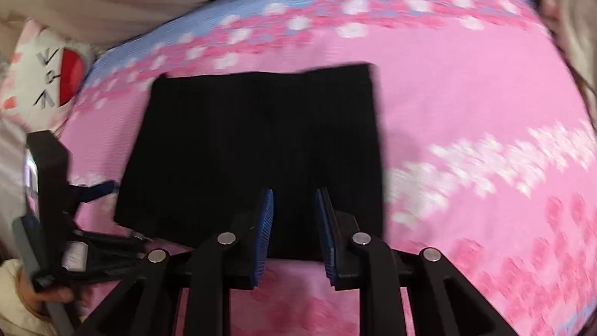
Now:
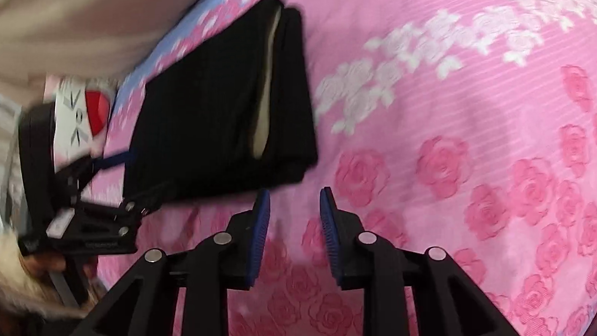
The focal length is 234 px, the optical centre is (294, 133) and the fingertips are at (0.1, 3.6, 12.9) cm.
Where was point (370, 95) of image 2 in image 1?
[429, 196]
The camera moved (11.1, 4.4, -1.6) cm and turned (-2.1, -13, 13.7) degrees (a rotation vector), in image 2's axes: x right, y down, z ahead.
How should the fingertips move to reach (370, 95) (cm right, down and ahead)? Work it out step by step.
In image 1: (429, 196)
Lens distortion: too large to triangulate
Depth by eye ≈ 16.3 cm
Right of the camera ≈ 5.6 cm
Down from the camera ≈ -2.8 cm
From the fingertips = (right, down, depth) − fingertips = (5.6, -2.8, 16.3) − (0.1, 3.6, 12.9) = (5.5, -6.4, 3.4) cm
If I closed now, would that point be between the fingertips? no
